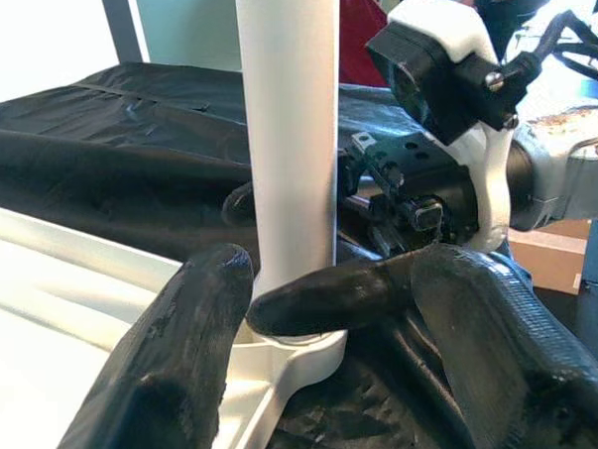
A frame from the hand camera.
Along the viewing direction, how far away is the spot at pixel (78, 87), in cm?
69.6
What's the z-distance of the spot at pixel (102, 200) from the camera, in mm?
362
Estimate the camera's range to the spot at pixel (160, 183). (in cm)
35.8
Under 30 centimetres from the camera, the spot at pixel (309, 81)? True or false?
true
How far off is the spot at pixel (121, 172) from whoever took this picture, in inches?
14.4
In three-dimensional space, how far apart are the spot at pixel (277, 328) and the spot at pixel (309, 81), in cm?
10.8
